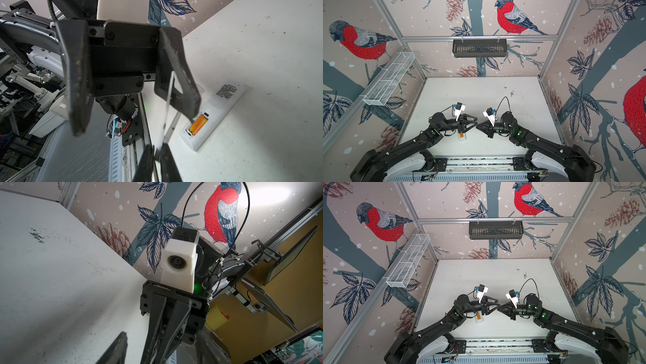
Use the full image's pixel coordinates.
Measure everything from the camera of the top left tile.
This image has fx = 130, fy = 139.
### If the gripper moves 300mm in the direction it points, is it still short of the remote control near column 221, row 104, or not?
No

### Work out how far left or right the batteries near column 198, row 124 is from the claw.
9.5cm right

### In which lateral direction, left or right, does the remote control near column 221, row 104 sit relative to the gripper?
Right

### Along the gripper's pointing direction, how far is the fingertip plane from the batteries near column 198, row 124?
~15.3cm

